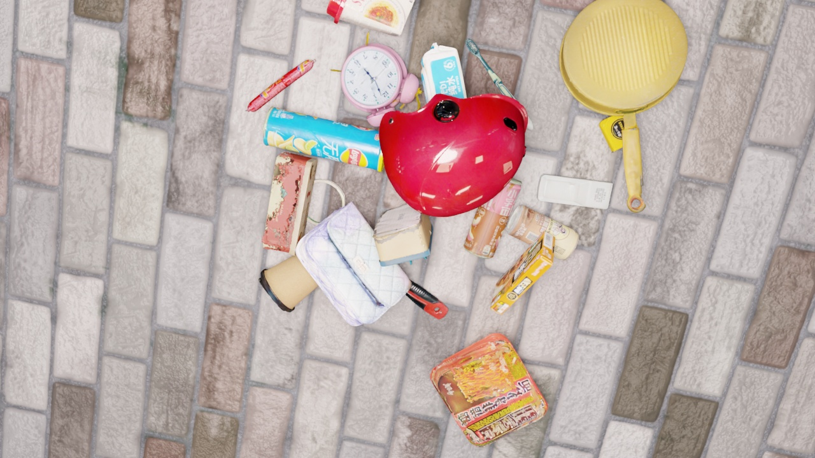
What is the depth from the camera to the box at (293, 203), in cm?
101.6
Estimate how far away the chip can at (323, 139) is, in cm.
101.4
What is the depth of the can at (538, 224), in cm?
103.0
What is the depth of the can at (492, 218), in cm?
103.0
